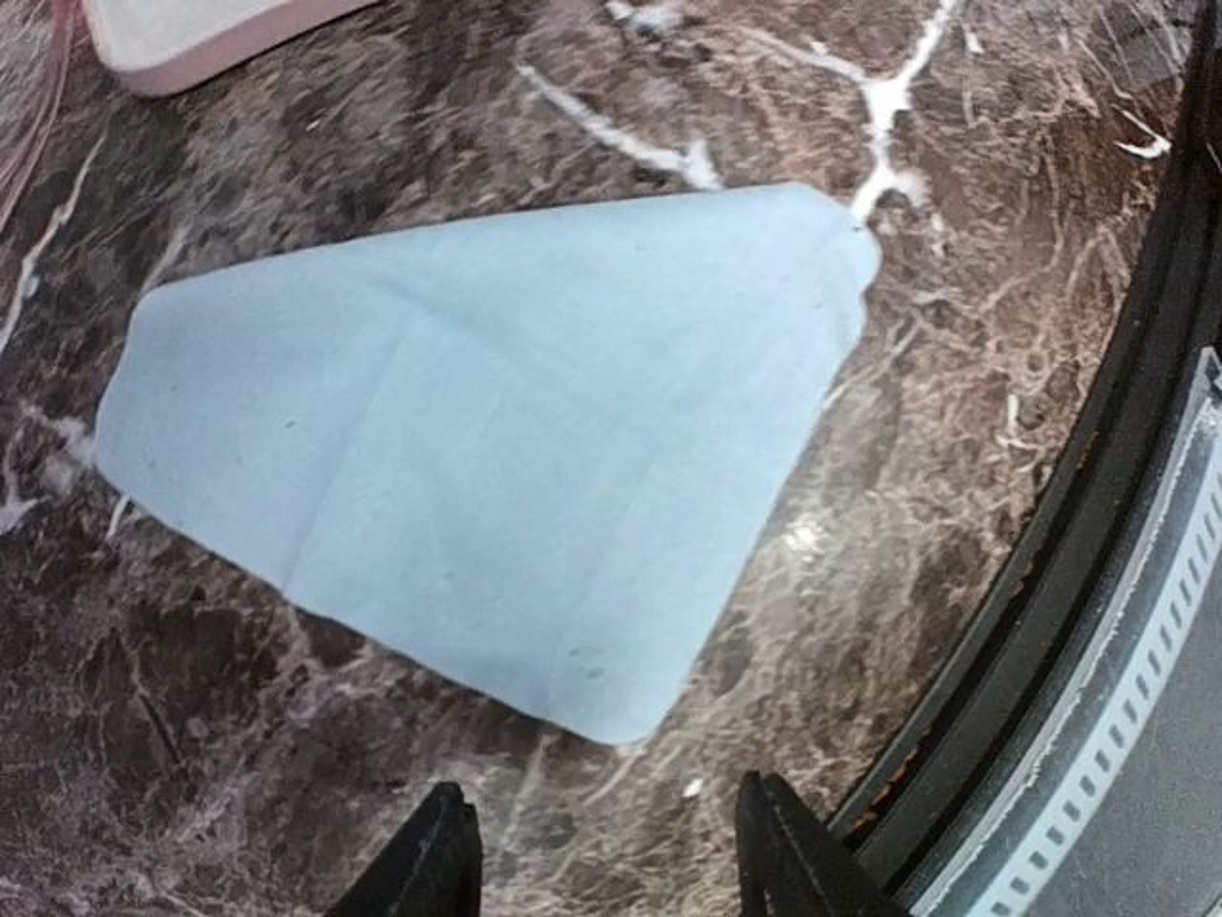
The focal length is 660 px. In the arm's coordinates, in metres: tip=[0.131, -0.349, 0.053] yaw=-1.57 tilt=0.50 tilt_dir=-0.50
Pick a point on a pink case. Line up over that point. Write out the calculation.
Pink case: pixel (146, 67)
Going straight down, the gripper lands at: (561, 721)
Error right in the image ≈ -0.088 m
Error up in the image ≈ 0.135 m
Image right, in the arm's axes = (cos(yaw), sin(yaw)) = (cos(-1.57), sin(-1.57)) = (0.001, -1.000)
Image up, in the arm's axes = (-sin(yaw), cos(yaw)) = (1.000, 0.001)
Move = error right · image right + error up · image up = -0.088 · (0.001, -1.000) + 0.135 · (1.000, 0.001) = (0.135, 0.088) m
Target = tip + move = (0.131, -0.349) + (0.135, 0.088) = (0.266, -0.261) m
Length of the move = √(0.135² + 0.088²) = 0.161 m
Lined up before the move (within 0.02 m)? 0.161 ≥ 0.02, so no
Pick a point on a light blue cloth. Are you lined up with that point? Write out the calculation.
Light blue cloth: pixel (503, 444)
Going straight down, the gripper lands at: (561, 721)
Error right in the image ≈ -0.011 m
Error up in the image ≈ 0.058 m
Image right, in the arm's axes = (cos(yaw), sin(yaw)) = (cos(-1.57), sin(-1.57)) = (0.001, -1.000)
Image up, in the arm's axes = (-sin(yaw), cos(yaw)) = (1.000, 0.001)
Move = error right · image right + error up · image up = -0.011 · (0.001, -1.000) + 0.058 · (1.000, 0.001) = (0.058, 0.011) m
Target = tip + move = (0.131, -0.349) + (0.058, 0.011) = (0.189, -0.338) m
Length of the move = √(0.058² + 0.011²) = 0.059 m
Lined up (within 0.02 m)? 0.059 ≥ 0.02, so no
